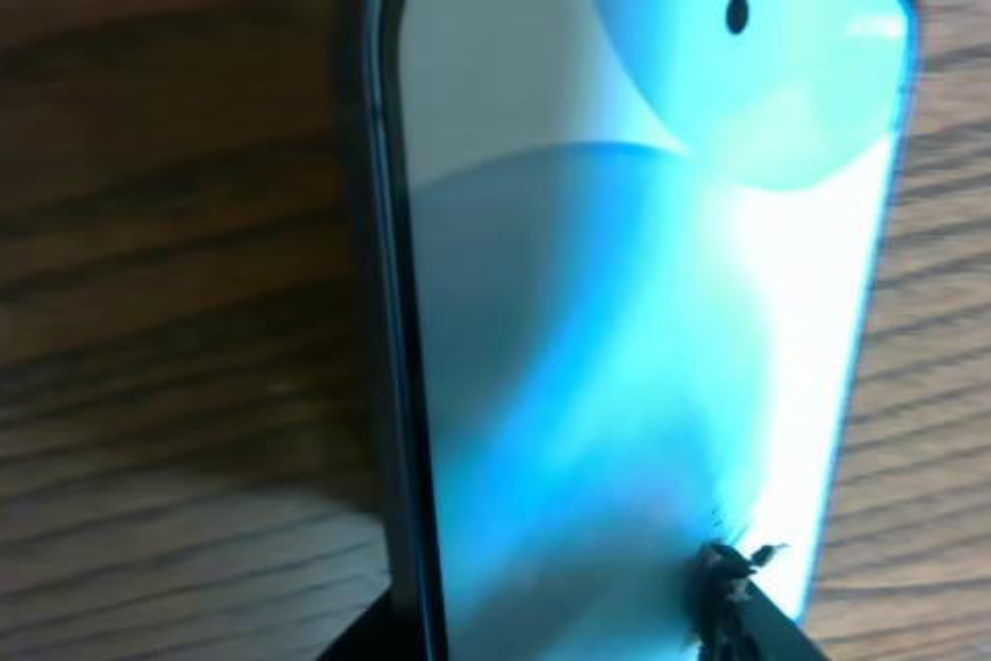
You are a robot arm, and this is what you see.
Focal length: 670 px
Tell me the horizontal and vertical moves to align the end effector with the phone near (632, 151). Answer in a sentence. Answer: Correction is 11 mm right and 61 mm up.
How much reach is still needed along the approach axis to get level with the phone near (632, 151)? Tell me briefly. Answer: 10 mm.
